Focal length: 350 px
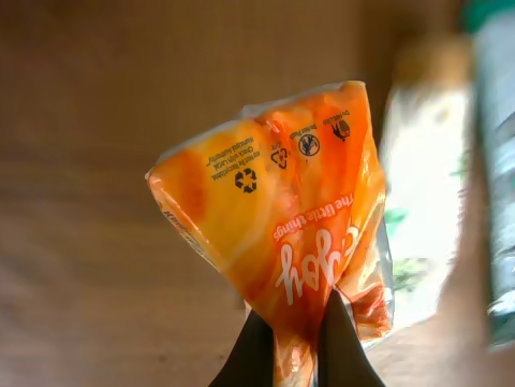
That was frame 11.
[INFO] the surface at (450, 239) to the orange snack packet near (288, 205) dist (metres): 0.233
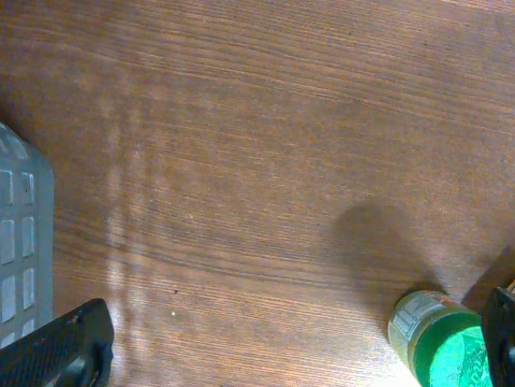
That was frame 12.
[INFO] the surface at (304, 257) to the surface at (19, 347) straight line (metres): 0.246
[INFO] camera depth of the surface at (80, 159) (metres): 0.310
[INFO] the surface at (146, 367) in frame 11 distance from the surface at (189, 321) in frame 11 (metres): 0.046
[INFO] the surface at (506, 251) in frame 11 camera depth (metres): 0.271
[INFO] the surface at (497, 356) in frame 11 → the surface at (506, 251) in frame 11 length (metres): 0.110
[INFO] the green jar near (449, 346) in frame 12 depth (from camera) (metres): 0.211
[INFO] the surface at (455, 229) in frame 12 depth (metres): 0.293
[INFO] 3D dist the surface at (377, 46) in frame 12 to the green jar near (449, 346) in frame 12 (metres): 0.243
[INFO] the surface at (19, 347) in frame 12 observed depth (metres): 0.072
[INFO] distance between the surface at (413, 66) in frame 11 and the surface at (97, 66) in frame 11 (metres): 0.204
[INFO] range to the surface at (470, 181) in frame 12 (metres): 0.292
